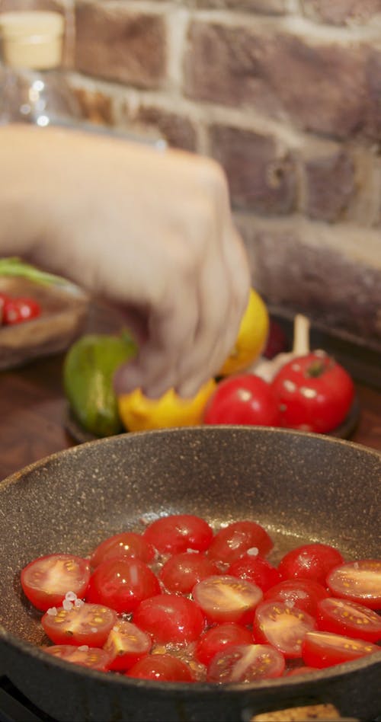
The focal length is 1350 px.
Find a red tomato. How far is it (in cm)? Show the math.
Location: (313, 393)
Endpoints: (299, 356), (328, 431)
Size in pixels = √((328 - 299)² + (431 - 356)²) = 80 px
Real size ≈ 6.9 cm
Depth = focal length · real size / size in pixels = 1350 · 6.9 / 80 = 116.4 cm
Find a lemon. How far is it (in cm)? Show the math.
Location: (163, 409)
Endpoints: (120, 415), (206, 403)
Size in pixels = √((206 - 120)² + (415 - 403)²) = 87 px
Real size ≈ 7.4 cm
Depth = focal length · real size / size in pixels = 1350 · 7.4 / 87 = 114.8 cm
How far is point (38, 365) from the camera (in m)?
1.34
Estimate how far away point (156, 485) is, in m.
1.02
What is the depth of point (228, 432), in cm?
100.8
